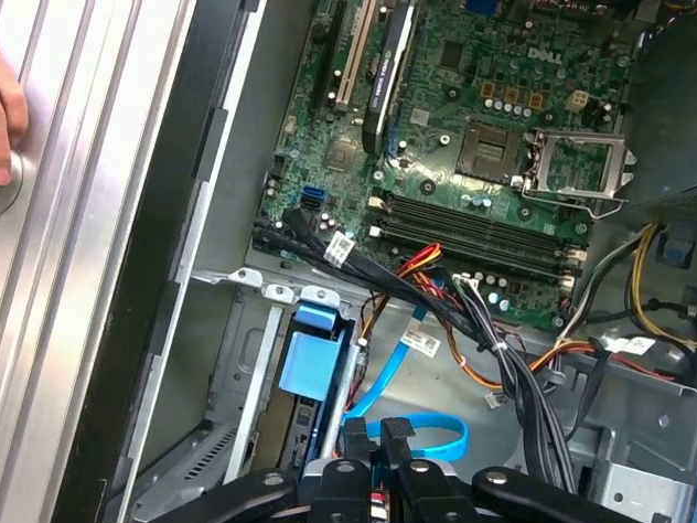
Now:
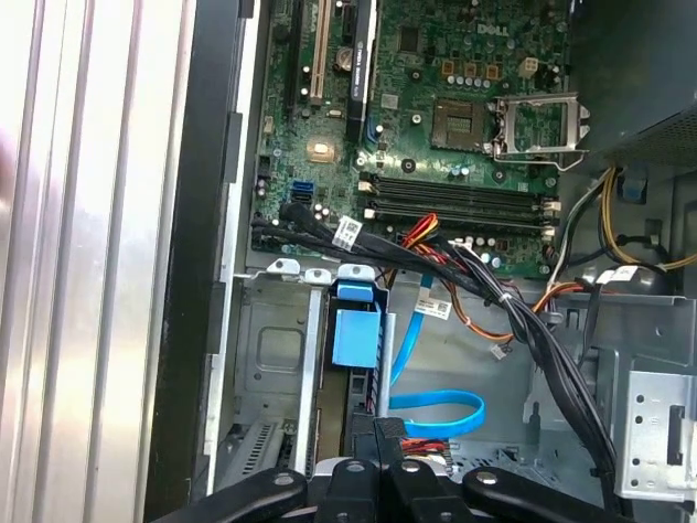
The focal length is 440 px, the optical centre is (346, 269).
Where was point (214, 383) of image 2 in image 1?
[152, 384]
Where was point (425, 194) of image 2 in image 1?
[439, 220]
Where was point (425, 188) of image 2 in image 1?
[441, 213]
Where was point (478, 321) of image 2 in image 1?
[474, 363]
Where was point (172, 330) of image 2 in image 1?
[115, 323]
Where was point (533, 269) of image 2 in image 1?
[545, 319]
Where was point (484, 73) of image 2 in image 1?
[527, 101]
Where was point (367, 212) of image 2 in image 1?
[373, 230]
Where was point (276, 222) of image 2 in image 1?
[279, 224]
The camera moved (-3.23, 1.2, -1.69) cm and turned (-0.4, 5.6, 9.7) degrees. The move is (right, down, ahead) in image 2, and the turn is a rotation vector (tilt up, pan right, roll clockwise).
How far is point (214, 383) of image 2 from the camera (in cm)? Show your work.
Match in image 1: (152, 384)
Lens distortion: small
Corrected for the turn = (152, 384) rotated by (0.4, -5.6, -9.7) degrees = (122, 422)
Parallax in x = 122 − 214 = -92 px
Pixels from centre = 122 − 346 = -224 px
Depth = (focal length × move right − pixels from centre × move ahead) / parallax = (440 × (-3.23) − (-224) × (-1.69)) / (-92) = (-1421.2 − 378.56) / (-92) = -1799.76 / (-92) = 19.6 cm
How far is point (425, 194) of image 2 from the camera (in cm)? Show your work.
Match in image 1: (439, 220)
Lens distortion: small
Corrected for the turn = (439, 220) rotated by (0.4, -5.6, -9.7) degrees = (385, 206)
Parallax in x = 385 − 425 = -40 px
Pixels from centre = 385 − 346 = 39 px
Depth = (focal length × move right − pixels from centre × move ahead) / parallax = (440 × (-3.23) − 39 × (-1.69)) / (-40) = (-1421.2 − (-65.91)) / (-40) = -1355.29 / (-40) = 33.9 cm
